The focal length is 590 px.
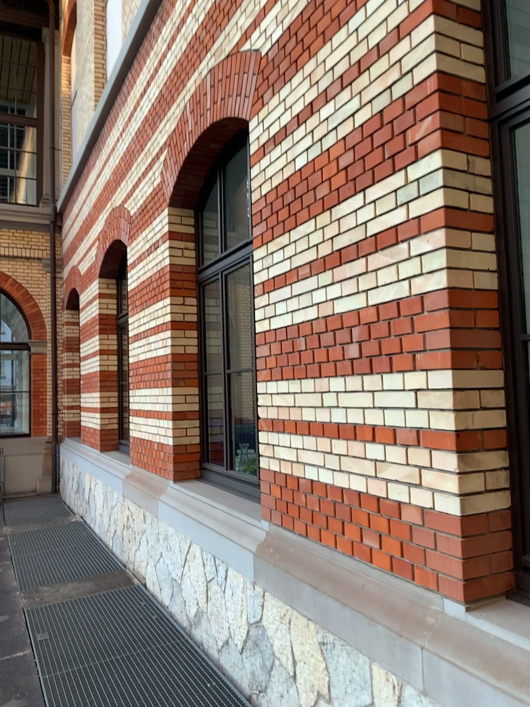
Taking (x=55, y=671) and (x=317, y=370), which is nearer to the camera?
(x=317, y=370)

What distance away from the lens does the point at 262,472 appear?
3295 mm

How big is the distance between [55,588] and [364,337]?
12.9 feet

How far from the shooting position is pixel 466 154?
6.90 feet

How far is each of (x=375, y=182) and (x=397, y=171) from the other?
135 millimetres

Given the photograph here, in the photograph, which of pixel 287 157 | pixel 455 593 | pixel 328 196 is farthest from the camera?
pixel 287 157

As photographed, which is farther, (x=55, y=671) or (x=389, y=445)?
(x=55, y=671)

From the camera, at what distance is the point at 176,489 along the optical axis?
4.54m

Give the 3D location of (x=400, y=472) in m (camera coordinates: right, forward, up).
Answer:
(0.52, 2.24, -0.48)

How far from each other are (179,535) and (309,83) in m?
3.16

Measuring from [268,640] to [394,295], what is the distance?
6.28 ft

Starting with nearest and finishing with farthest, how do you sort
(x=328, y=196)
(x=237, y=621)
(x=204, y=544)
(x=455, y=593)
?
(x=455, y=593), (x=328, y=196), (x=237, y=621), (x=204, y=544)

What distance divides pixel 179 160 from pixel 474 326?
10.8ft

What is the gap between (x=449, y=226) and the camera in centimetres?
208

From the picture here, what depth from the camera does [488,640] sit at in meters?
1.77

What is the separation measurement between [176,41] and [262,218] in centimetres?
234

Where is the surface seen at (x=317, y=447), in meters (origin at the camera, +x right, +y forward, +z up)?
(0.25, 2.76, -0.48)

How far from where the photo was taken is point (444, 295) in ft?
6.78

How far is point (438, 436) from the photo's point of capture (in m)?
2.07

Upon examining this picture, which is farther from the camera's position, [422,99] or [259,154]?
[259,154]

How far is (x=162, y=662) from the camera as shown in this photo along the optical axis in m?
3.51

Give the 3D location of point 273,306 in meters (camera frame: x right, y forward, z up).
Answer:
(0.05, 3.18, 0.21)

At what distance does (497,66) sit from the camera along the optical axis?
2.17 metres
